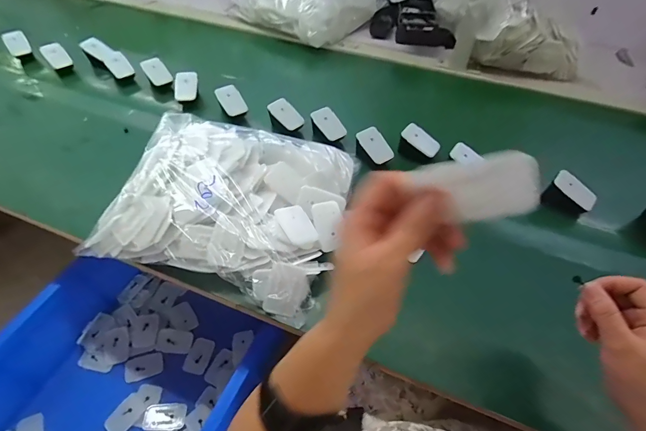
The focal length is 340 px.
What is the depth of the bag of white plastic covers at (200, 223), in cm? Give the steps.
Edge pixels: (117, 194), (332, 266)
True size ≈ 33.7 cm
Size in the image = √((332 − 117)² + (266 − 194)²) = 227 px
Depth = focal length × true size / size in the image = 340 × 33.7 / 227 = 50.5 cm
